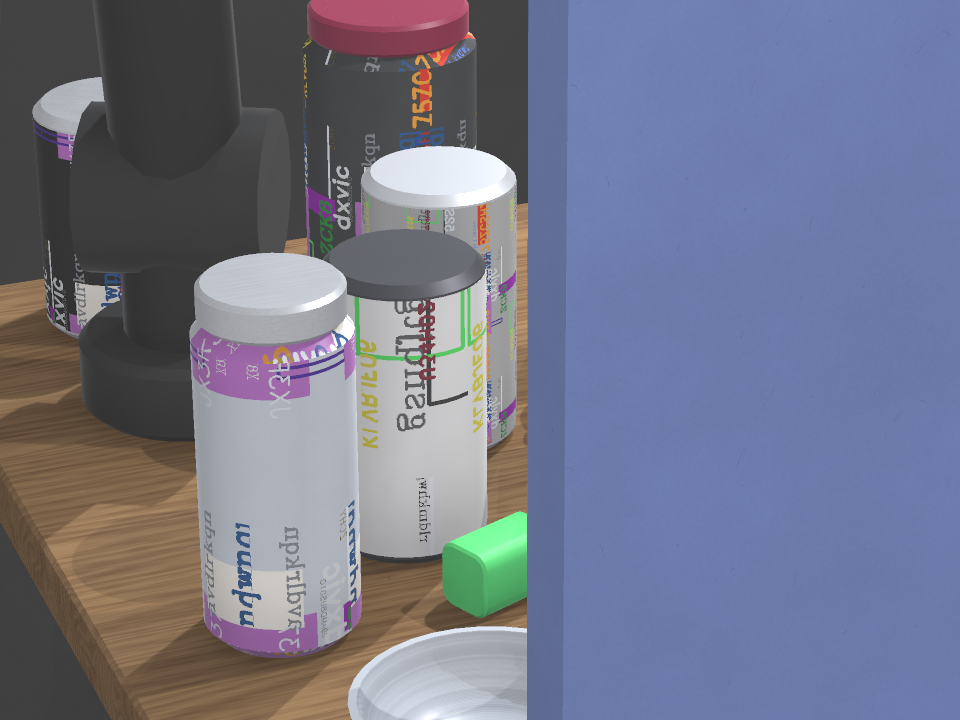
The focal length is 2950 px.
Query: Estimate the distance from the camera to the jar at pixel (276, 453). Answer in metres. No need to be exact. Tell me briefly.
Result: Roughly 1.1 meters.
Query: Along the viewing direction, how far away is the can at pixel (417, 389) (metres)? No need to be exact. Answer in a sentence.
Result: It's about 1.2 meters away.
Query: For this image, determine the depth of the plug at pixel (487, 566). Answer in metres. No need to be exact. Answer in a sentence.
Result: The depth is 1.1 meters.
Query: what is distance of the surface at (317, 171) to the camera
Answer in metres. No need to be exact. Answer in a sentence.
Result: Its depth is about 1.4 meters.
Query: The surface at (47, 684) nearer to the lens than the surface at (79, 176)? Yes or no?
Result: No.
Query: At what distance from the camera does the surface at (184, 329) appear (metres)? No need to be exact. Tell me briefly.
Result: Looks like 1.3 meters.
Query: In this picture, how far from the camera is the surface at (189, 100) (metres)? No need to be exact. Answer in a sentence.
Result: I'd say 1.2 meters.
